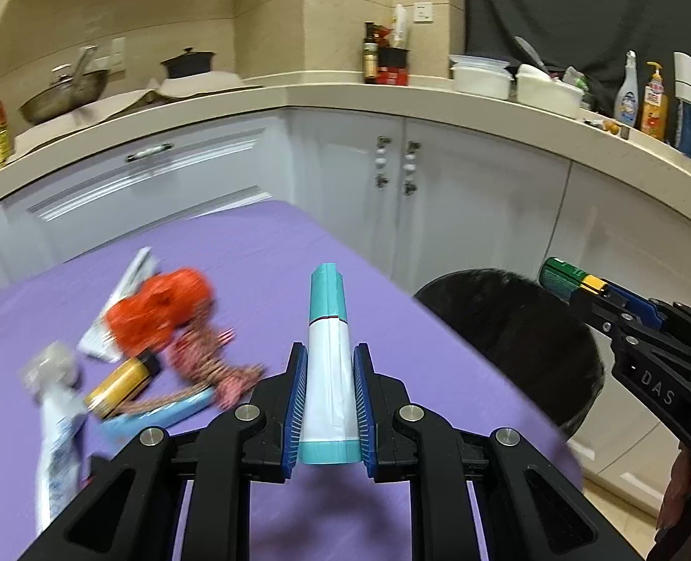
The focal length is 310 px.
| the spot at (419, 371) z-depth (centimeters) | 21.9 |
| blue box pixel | not in frame |
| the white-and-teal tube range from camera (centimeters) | 11.5 |
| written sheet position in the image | written sheet not found |
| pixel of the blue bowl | no blue bowl in this image |
